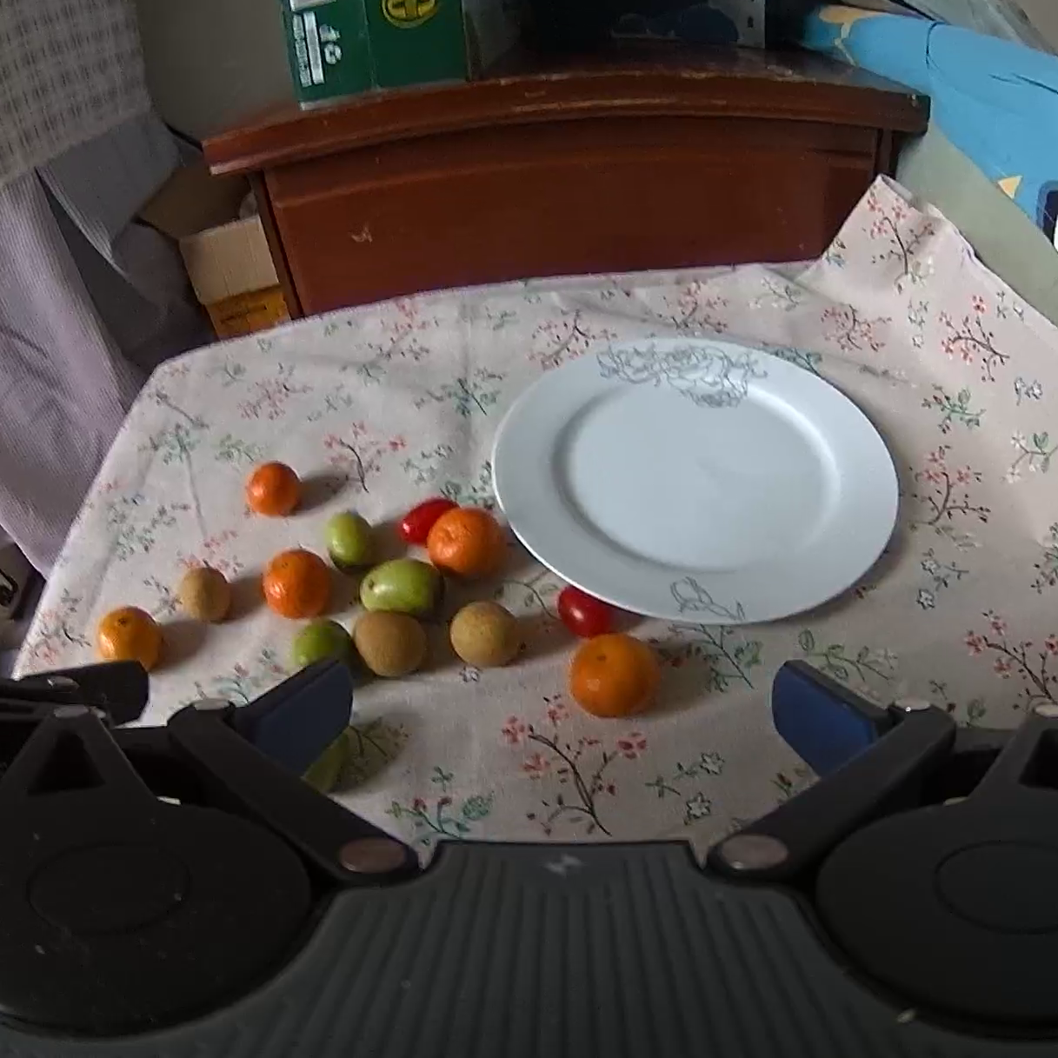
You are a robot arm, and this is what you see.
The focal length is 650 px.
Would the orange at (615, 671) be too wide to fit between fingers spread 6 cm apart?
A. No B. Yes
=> A. No
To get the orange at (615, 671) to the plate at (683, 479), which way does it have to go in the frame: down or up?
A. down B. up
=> B. up
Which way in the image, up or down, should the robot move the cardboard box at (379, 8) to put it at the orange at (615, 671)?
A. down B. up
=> A. down
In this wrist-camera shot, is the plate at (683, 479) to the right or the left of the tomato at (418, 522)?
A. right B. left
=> A. right
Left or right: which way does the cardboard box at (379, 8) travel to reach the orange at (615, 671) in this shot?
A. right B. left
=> A. right
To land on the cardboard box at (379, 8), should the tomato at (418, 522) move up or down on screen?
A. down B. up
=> B. up
